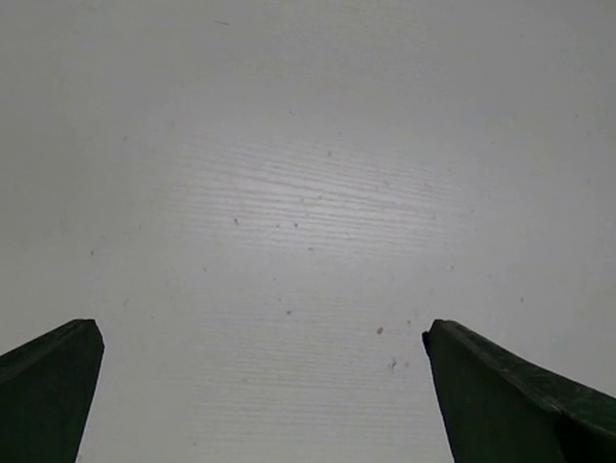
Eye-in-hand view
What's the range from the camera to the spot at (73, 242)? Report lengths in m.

0.345 metres

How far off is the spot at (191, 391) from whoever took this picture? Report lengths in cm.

35.1 centimetres

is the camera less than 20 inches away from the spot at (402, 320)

yes

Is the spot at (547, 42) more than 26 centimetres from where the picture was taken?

yes

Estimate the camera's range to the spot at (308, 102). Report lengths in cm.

41.7 centimetres

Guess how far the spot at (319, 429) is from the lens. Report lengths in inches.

14.7 inches

